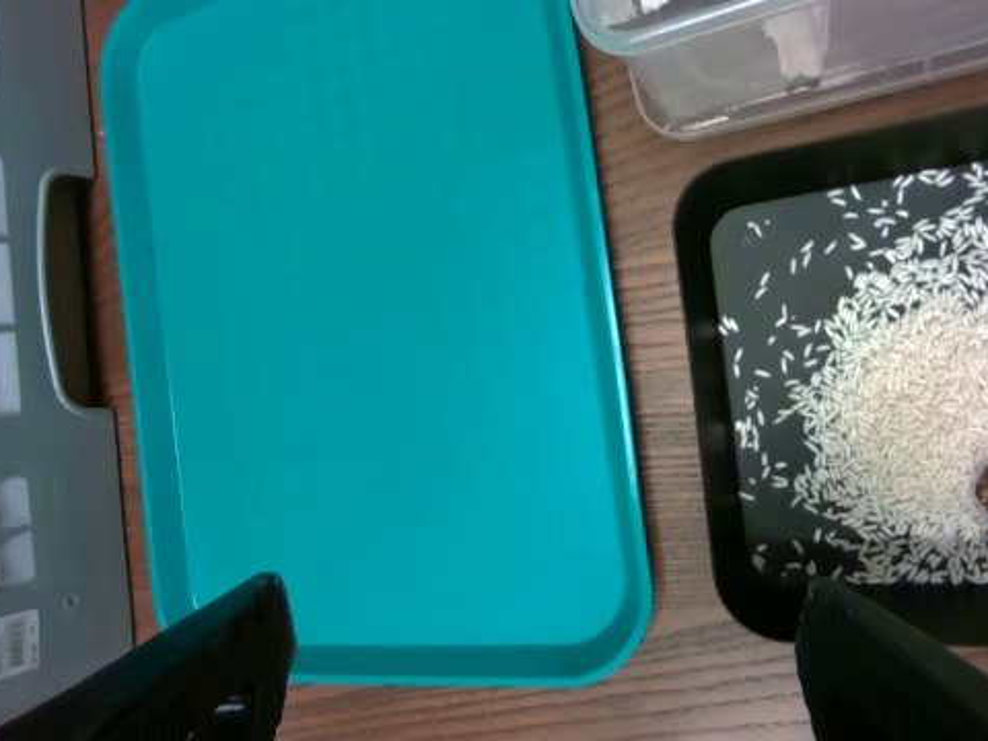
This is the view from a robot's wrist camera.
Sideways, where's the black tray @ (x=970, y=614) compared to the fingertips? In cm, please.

right by 16.7

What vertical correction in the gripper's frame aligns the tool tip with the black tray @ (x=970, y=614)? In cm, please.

down by 12.5

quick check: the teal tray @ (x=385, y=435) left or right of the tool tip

left

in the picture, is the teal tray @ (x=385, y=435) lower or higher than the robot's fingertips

higher

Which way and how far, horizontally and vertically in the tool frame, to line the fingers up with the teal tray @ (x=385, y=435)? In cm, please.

left by 8.5, down by 11.0

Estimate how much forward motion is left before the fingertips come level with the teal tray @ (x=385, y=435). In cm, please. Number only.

23.8

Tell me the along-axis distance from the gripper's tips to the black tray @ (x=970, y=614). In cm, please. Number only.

12.6

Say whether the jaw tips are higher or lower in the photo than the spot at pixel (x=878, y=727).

higher

